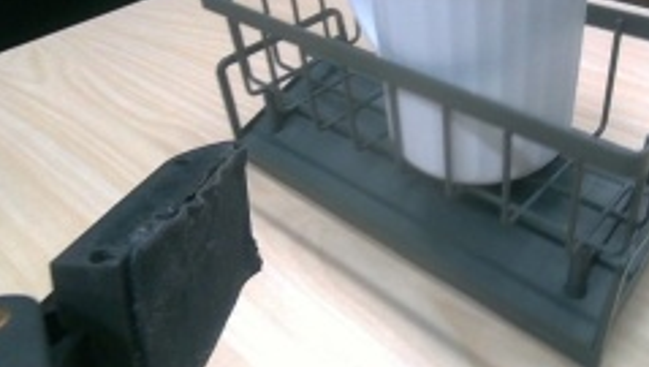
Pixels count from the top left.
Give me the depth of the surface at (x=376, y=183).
Approximately 29.7 centimetres
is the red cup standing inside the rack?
The cup standing in the rack is white, not red.
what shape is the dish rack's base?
It's a flat rectangle.
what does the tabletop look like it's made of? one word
Wood
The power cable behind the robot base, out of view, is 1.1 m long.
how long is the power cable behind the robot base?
1.1 m
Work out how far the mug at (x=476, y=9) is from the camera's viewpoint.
Approximately 18.2 centimetres
